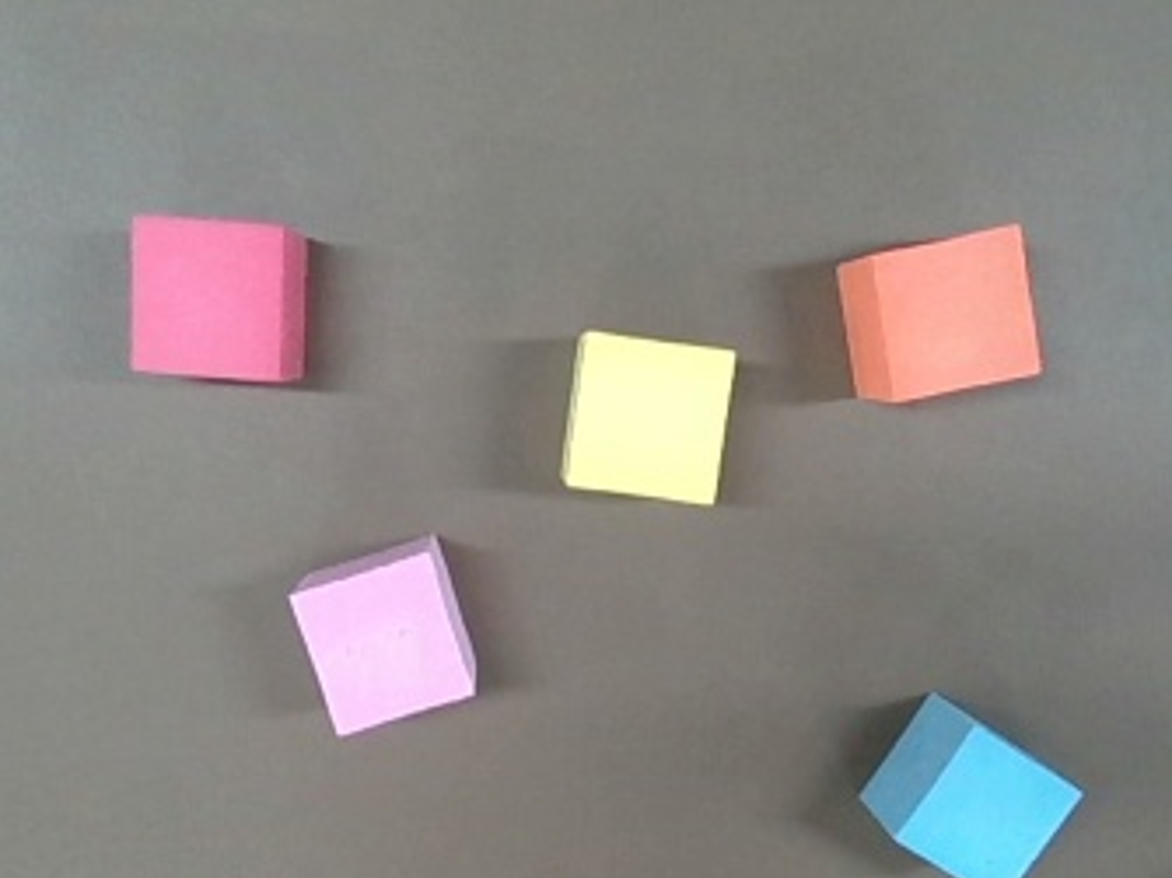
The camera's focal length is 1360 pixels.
> Find the true width of the light blue foam cube located at (x=953, y=792).
79 millimeters
> please estimate depth for the orange block located at (x=935, y=313)
542 millimeters
